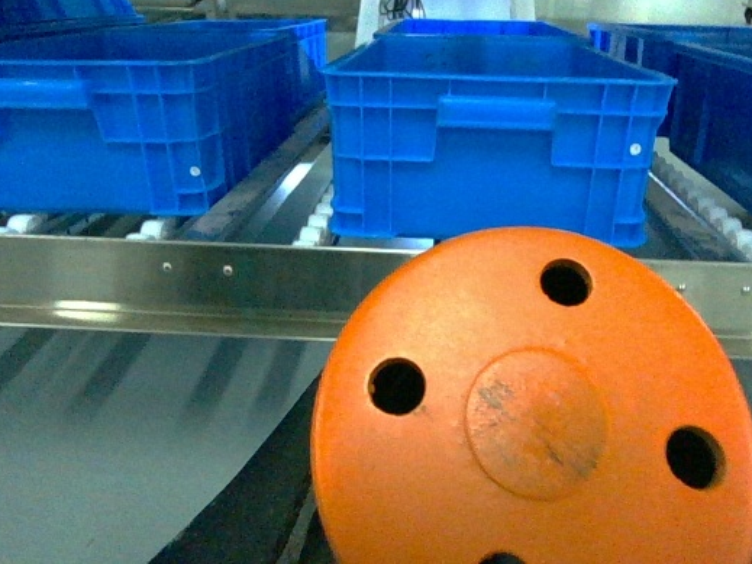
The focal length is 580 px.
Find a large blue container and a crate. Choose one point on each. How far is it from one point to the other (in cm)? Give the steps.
Large blue container: at (138, 121), depth ~ 57.2 cm
Crate: at (462, 135), depth ~ 52.7 cm
Difference across the image ~ 31.7 cm
Depth difference = 57.2 - 52.7 = 4.5 cm
Distance = sqrt(difference across the image**2 + depth difference**2) = sqrt(31.7**2 + 4.5**2) = 32.0 cm
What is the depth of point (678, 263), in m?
0.51
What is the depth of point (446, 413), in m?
0.07
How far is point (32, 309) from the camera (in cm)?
56.1
